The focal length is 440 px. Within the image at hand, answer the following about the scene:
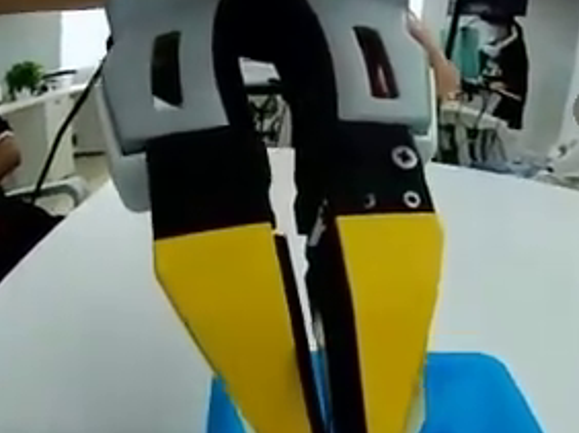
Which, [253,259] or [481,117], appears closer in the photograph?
[253,259]

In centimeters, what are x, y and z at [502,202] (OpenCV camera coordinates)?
(30.7, -3.4, 58.7)

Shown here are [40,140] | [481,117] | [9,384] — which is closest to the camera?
[9,384]

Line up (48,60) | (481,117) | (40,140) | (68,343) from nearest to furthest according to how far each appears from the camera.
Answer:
(68,343), (481,117), (40,140), (48,60)

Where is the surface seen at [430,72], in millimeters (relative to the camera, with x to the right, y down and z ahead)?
(33, -37, 100)

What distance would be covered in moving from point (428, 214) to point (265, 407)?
0.151ft

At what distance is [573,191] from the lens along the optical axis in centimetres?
75.1

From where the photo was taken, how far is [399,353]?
2.77 inches

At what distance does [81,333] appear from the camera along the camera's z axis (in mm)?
257

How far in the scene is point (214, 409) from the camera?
142 millimetres

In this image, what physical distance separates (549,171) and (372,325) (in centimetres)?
223.2

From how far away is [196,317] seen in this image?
69 millimetres

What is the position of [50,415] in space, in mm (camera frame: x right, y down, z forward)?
(-133, 95, 189)

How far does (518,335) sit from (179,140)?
0.924 ft

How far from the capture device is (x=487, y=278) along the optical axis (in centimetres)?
35.2

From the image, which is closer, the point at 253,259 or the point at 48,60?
the point at 253,259

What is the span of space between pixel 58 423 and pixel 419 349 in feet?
0.658

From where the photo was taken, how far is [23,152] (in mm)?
2872

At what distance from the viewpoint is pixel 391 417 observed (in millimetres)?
67

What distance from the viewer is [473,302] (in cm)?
31.1

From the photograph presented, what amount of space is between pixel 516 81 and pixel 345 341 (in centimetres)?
224.2

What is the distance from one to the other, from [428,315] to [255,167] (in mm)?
41
